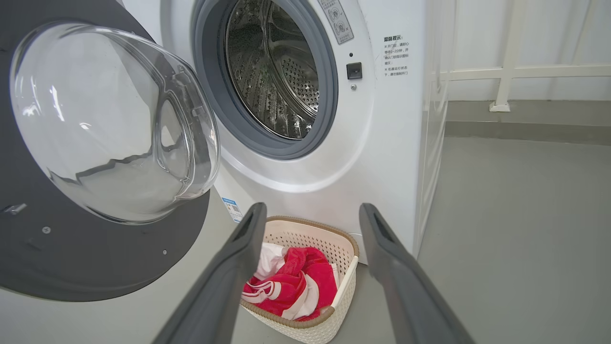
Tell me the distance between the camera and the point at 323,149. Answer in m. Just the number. 0.482
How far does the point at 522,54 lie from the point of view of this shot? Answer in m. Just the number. 0.922
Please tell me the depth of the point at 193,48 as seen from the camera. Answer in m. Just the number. 0.508
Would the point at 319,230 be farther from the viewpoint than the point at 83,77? Yep
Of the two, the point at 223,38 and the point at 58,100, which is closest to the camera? point at 58,100
